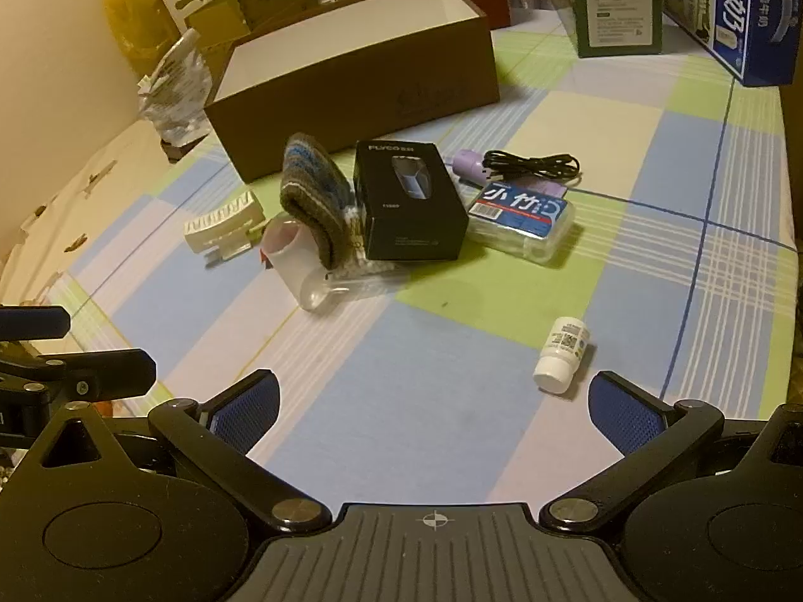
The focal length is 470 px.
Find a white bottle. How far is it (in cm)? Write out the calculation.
Pixel: (562, 352)
Opposite edges: (547, 393), (577, 318)
Span in pixels = √((577 - 547)² + (393 - 318)²) = 81 px
True span ≈ 5.4 cm
Depth = focal length · true span / span in pixels = 470 · 5.4 / 81 = 31.3 cm
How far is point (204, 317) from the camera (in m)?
0.420
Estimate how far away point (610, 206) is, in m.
0.412
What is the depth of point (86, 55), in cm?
133.1
